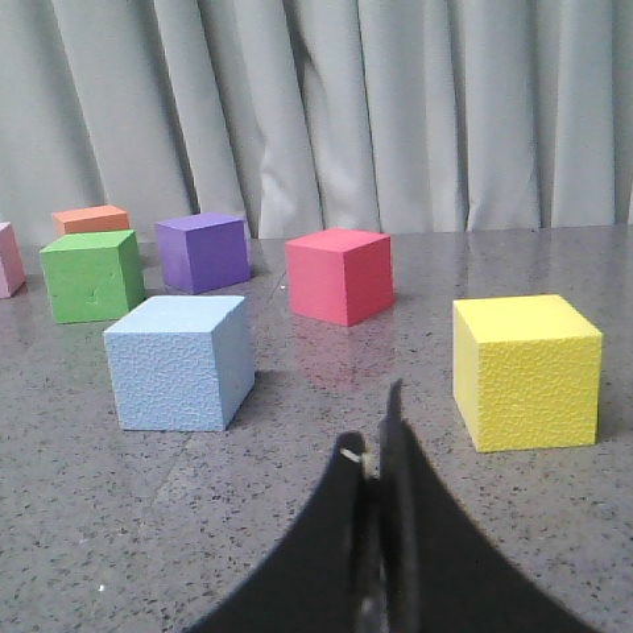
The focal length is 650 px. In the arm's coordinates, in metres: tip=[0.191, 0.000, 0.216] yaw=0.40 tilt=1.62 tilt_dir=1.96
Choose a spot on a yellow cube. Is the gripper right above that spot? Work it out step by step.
Yellow cube: pixel (526, 369)
Spot straight below the gripper: below the image
Offset right in the image ≈ 0.067 m
Offset up in the image ≈ 0.184 m
Image right, in the arm's axes = (cos(yaw), sin(yaw)) = (cos(0.40), sin(0.40)) = (0.921, 0.389)
Image up, in the arm's axes = (-sin(yaw), cos(yaw)) = (-0.389, 0.921)
Move = offset right × image right + offset up × image up = 0.067 × (0.921, 0.389) + 0.184 × (-0.389, 0.921) = (-0.010, 0.196) m
Target = tip + move = (0.191, 0.000) + (-0.010, 0.196) = (0.181, 0.196) m
Distance to move = √((-0.010)² + 0.196²) = 0.196 m
Lined up (within 0.02 m)? 0.196 ≥ 0.02, so no
